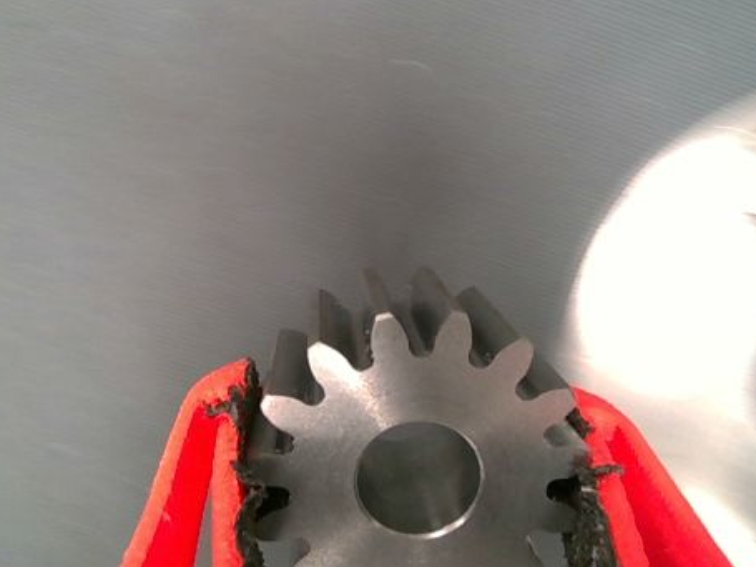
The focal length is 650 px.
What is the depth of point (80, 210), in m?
0.14
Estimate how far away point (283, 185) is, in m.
0.14
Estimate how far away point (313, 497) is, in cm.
7.7
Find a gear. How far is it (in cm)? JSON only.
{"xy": [416, 441], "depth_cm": 8.2}
